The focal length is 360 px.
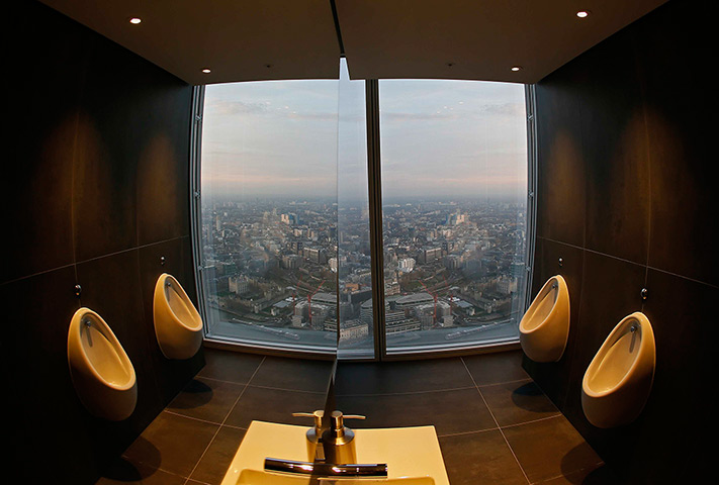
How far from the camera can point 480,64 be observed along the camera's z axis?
2139 millimetres

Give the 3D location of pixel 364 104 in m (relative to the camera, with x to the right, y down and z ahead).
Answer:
(0.04, -1.10, 2.89)

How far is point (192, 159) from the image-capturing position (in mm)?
339

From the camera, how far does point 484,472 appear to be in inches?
65.6

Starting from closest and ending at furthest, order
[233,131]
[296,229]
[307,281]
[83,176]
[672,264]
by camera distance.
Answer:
1. [83,176]
2. [233,131]
3. [296,229]
4. [307,281]
5. [672,264]

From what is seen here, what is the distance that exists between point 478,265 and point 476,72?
5.24 feet

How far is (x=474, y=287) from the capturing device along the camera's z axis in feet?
10.5

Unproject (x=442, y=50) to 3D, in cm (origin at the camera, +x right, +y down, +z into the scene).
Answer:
(44, -103, 192)

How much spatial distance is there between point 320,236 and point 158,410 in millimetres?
547

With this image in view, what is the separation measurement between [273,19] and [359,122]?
2406 millimetres

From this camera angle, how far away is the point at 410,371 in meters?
2.80

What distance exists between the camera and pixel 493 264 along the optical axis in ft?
10.4

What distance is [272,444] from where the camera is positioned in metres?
0.52

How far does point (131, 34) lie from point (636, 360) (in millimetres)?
1950

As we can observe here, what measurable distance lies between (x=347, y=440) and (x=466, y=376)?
74.4 inches

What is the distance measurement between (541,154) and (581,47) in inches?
35.0

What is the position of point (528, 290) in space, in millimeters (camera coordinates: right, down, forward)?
(1432, 407, 3062)

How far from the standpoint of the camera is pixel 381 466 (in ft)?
2.30

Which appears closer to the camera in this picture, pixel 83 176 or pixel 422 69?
pixel 83 176

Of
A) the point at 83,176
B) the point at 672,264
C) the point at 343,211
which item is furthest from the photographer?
the point at 343,211

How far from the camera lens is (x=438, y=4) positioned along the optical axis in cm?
148

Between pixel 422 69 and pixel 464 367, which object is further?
pixel 464 367

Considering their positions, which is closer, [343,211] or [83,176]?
[83,176]
